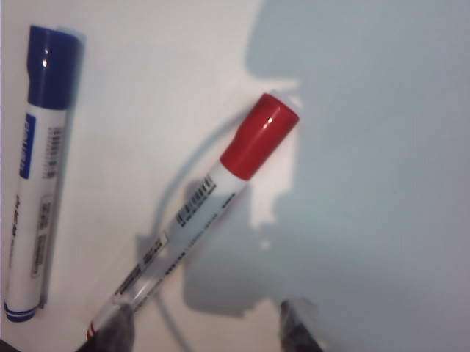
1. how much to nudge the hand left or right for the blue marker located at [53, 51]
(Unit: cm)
left 6.6 centimeters
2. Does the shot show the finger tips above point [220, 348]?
yes
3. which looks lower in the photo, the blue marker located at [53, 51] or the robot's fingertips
the robot's fingertips
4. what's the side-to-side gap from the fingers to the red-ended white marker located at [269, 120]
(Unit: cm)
right 1.9 centimeters
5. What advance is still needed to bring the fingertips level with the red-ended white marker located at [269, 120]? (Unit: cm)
around 4.9 centimeters
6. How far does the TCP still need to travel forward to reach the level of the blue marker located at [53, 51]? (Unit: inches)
around 2.9 inches
